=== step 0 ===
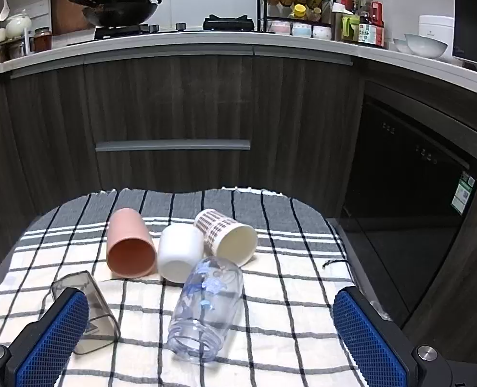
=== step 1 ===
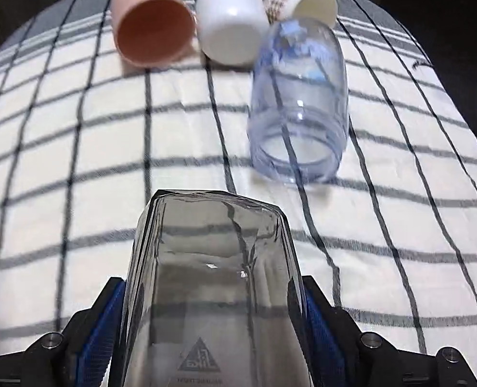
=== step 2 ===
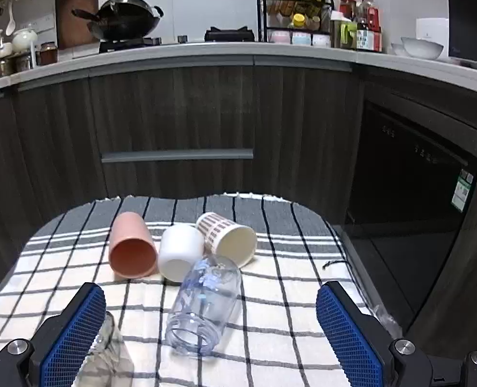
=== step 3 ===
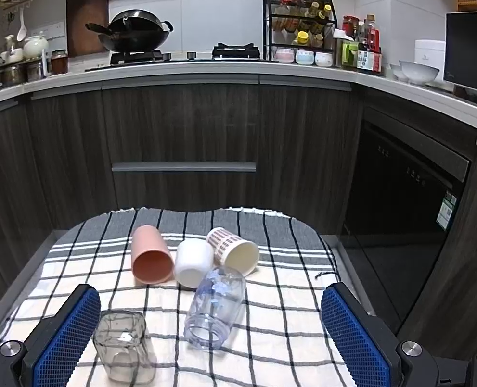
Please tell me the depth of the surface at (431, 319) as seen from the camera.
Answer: About 59.2 centimeters.
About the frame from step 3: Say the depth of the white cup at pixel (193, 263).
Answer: About 47.2 centimeters.
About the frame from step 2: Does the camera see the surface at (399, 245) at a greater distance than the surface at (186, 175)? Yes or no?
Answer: No.
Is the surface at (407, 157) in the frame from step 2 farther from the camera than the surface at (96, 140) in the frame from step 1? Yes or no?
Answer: Yes.
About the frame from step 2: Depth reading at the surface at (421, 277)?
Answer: About 65.8 centimeters.
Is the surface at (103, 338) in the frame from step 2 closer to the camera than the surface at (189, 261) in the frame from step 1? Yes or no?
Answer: No.
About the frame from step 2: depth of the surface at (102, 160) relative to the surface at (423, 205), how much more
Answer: About 42.2 centimeters.
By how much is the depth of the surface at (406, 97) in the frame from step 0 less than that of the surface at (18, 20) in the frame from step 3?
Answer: 46.6 centimeters.
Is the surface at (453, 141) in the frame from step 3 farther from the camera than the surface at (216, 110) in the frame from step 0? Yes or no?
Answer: No.
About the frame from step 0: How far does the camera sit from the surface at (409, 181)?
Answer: About 73.4 centimeters.
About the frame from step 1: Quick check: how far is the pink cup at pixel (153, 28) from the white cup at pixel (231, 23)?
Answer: About 8.9 centimeters.
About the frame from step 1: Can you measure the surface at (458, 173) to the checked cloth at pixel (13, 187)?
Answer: About 39.4 centimeters.
